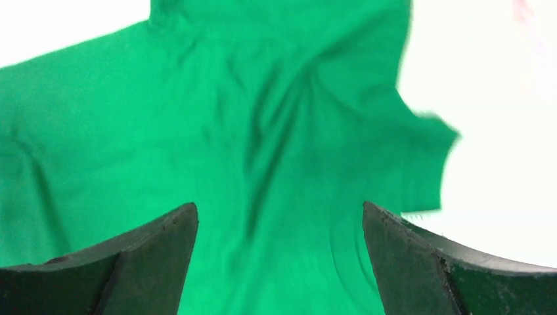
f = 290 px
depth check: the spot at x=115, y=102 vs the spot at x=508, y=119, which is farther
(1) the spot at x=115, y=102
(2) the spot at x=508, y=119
1
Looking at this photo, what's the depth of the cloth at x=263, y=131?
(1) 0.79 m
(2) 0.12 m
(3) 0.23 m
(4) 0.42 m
3
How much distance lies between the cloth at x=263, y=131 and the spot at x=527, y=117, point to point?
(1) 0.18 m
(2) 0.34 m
1
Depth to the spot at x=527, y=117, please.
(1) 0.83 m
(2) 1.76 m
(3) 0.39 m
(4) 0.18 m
4
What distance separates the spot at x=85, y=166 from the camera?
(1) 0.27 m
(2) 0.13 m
1
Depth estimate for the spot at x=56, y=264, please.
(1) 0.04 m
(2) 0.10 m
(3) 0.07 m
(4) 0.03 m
3
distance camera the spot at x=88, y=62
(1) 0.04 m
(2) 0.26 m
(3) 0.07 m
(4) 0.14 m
2
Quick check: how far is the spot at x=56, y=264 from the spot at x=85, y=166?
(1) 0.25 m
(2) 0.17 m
1
